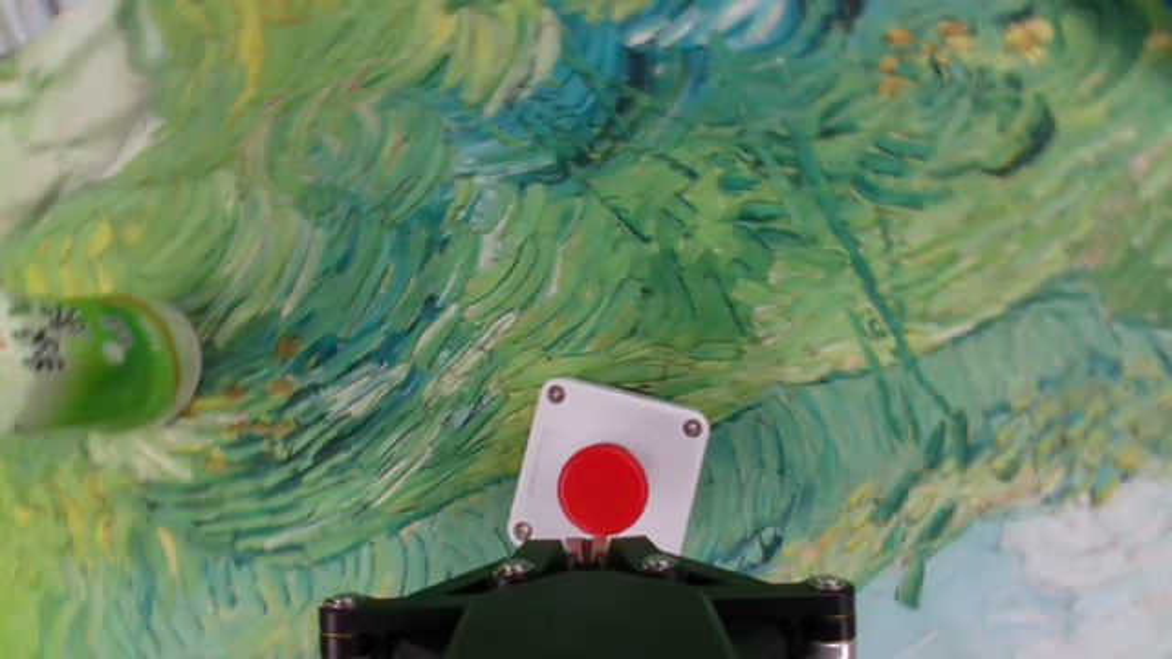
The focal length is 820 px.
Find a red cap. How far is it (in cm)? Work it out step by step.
Position in the image: (605, 478)
Endpoints: (559, 489), (647, 489)
Apparent size = 647 − 559 = 88 px
True size ≈ 3.3 cm
Distance = focal length × true size ÷ apparent size = 820 × 3.3 ÷ 88 = 30.8 cm
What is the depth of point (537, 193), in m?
0.414
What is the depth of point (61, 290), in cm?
43.6
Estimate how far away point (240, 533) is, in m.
0.425
